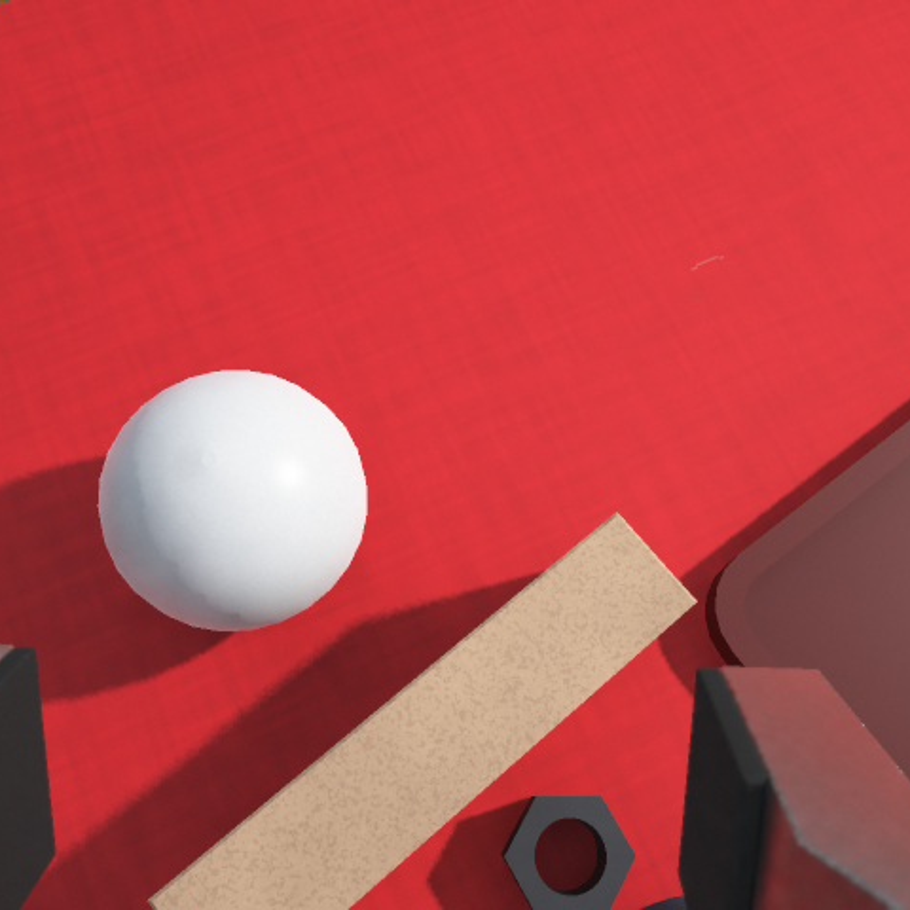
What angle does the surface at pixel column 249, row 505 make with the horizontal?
23 degrees
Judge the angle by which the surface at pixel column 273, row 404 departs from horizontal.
39 degrees
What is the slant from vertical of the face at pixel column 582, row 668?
90 degrees
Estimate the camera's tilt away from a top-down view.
19 degrees
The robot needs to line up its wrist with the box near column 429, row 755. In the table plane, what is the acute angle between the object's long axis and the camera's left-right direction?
39 degrees
